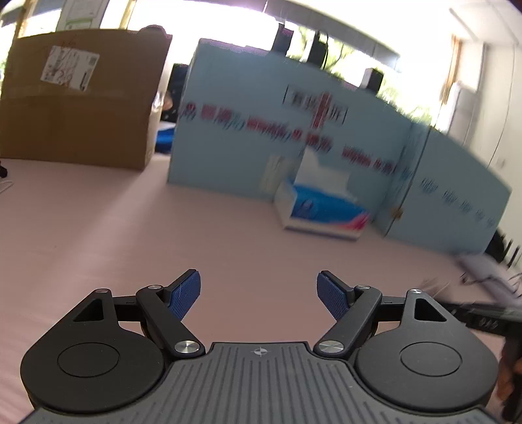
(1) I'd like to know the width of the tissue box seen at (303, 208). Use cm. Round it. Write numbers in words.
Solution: seven centimetres
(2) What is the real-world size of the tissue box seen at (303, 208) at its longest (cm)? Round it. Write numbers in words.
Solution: seventeen centimetres
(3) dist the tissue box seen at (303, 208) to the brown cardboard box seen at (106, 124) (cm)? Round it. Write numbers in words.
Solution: thirty-eight centimetres
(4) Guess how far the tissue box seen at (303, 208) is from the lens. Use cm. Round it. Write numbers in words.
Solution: thirty-seven centimetres
